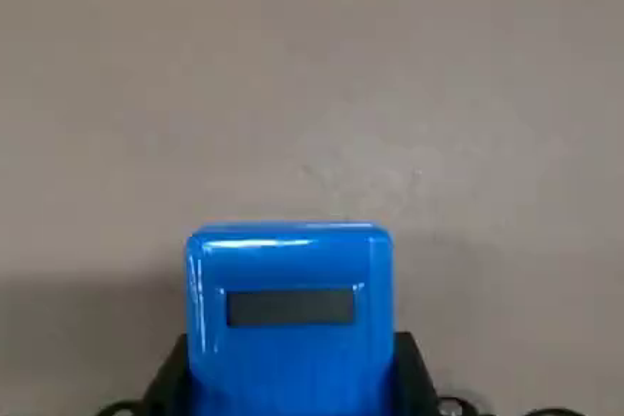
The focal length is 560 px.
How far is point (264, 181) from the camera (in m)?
0.191
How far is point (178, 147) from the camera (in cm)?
19.2
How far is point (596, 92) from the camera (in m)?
0.205
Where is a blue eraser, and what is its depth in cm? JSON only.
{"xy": [287, 307], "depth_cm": 13.0}
